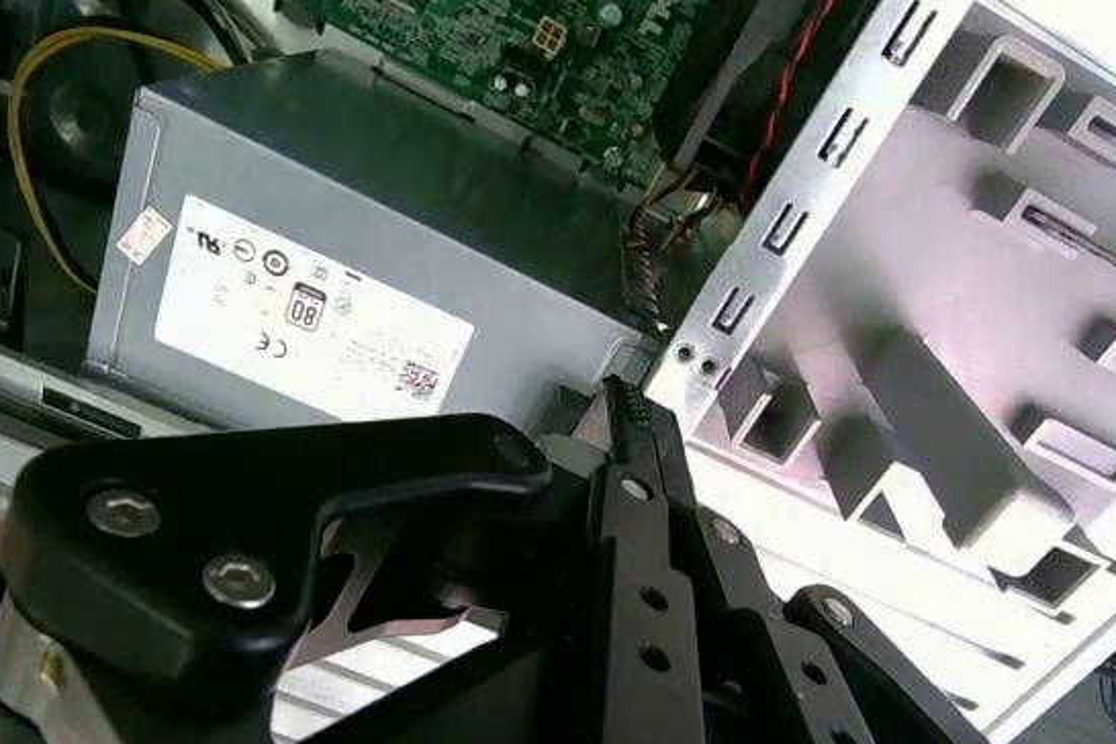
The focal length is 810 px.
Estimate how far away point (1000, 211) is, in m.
0.319
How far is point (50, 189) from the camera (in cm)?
33.5
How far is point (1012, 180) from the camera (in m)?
0.322
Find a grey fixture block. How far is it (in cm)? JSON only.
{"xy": [990, 84], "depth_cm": 29.9}
